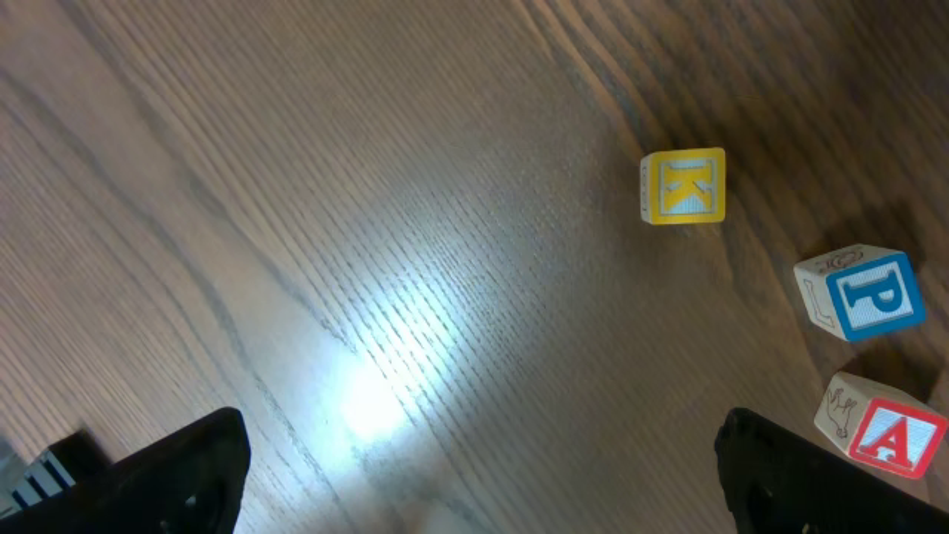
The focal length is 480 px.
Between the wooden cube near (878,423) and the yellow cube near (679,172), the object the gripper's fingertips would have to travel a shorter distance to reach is the yellow cube.
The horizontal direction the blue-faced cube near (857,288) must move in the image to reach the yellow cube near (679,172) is left.
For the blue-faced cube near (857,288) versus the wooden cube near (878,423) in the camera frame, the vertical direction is up.
